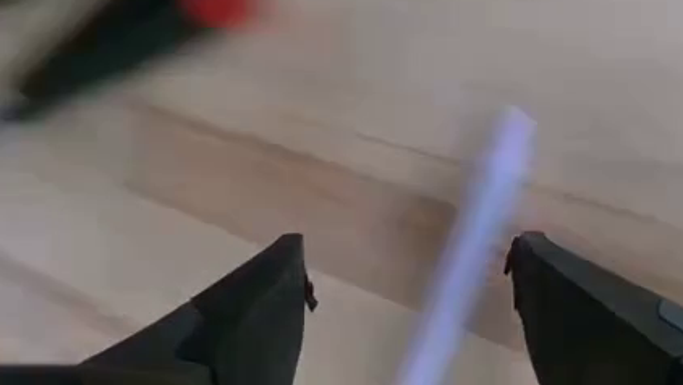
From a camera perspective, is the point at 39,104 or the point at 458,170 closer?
the point at 458,170

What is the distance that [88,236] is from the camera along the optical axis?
186 millimetres

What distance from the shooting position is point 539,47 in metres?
0.11

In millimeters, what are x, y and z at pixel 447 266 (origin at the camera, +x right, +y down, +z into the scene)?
(26, 18, 128)

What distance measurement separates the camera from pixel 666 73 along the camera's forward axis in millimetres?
100

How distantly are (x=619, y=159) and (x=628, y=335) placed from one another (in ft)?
0.17

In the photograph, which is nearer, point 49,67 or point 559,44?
point 559,44

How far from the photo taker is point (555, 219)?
114 mm

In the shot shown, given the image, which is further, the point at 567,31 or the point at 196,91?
the point at 196,91

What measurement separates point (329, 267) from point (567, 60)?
0.08 meters

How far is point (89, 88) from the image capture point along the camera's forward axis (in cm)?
16.8

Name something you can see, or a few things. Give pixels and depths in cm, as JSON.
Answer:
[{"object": "slim pale-purple screwdriver", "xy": [462, 261], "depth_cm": 12.6}]

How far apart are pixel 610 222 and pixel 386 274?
5.5 cm

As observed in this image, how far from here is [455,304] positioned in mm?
128

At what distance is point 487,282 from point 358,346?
41 millimetres

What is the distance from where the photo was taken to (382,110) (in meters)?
0.13

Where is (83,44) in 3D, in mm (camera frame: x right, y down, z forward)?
(-80, -46, 164)

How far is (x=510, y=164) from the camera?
11.7 centimetres
